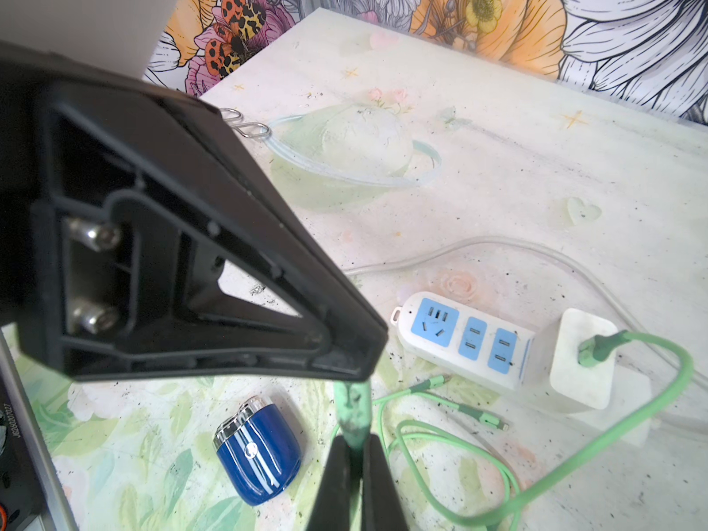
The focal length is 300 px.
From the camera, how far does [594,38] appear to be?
15.41 inches

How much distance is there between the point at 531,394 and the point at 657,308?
0.545 ft

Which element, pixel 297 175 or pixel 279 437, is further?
pixel 297 175

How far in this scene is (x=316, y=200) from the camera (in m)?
0.39

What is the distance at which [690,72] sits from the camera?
1.148 feet

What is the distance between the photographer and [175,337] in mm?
81

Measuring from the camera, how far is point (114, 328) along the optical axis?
0.07 meters

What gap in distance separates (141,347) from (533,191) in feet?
1.27

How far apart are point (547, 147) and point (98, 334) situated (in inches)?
17.78

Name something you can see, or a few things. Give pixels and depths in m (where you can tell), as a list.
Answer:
- power strip (463, 342): 0.249 m
- white charger (582, 359): 0.177 m
- green plug (352, 409): 0.086 m
- green cable (613, 434)

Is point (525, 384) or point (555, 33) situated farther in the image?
point (555, 33)

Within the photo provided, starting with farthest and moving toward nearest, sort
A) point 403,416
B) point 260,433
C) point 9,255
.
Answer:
point 403,416 > point 260,433 > point 9,255

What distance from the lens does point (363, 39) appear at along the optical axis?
54.8 centimetres

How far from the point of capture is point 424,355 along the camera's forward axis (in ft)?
0.85

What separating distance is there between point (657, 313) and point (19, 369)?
2.170 feet

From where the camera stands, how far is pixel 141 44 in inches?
3.54

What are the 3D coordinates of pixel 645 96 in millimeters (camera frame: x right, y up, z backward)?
(378, 204, -390)

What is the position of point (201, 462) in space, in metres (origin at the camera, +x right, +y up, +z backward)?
(-0.137, -0.165, -0.261)
